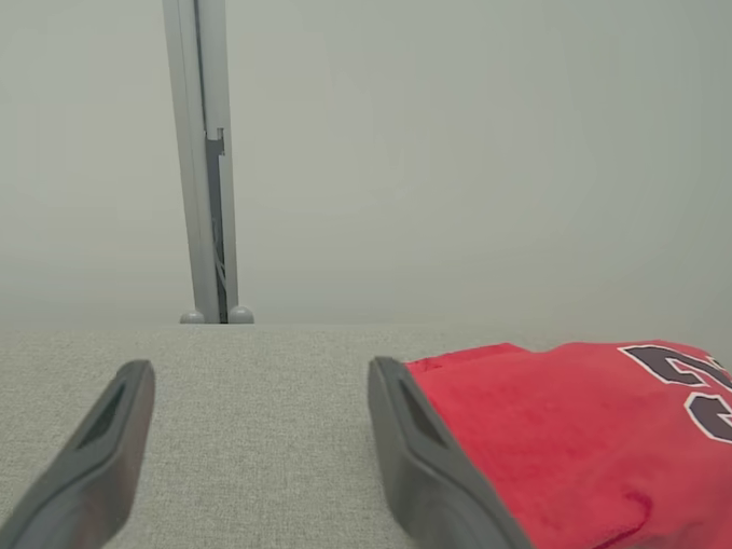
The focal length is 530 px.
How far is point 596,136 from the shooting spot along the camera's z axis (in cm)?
77.2

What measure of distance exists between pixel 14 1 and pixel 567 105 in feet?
2.35

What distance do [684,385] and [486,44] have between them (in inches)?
20.80

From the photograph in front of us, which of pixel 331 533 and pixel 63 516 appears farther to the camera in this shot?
pixel 331 533

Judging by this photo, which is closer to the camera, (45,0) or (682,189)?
(45,0)

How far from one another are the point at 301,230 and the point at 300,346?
1.126ft

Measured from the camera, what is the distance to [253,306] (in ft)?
2.65

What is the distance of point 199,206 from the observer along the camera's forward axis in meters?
0.74

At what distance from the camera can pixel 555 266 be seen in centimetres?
83.4

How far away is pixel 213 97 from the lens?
0.70 m

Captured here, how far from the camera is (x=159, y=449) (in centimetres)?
31.3

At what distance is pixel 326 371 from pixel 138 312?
1.559 feet

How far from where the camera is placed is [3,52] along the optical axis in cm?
63.6

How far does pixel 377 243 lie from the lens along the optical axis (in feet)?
2.60

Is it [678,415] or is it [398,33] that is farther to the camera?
[398,33]

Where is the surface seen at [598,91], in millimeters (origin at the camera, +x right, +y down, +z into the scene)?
(285, -228, 754)

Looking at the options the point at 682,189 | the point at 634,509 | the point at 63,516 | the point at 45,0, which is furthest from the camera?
the point at 682,189

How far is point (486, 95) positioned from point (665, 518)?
600 millimetres

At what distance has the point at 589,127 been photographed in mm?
767

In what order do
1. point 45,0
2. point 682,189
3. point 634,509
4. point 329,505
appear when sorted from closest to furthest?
1. point 634,509
2. point 329,505
3. point 45,0
4. point 682,189

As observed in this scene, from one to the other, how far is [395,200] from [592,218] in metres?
0.27

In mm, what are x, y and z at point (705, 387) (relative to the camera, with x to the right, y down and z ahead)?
(183, 63, 322)

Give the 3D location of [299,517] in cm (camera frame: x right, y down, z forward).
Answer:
(-3.6, 13.4, 28.1)
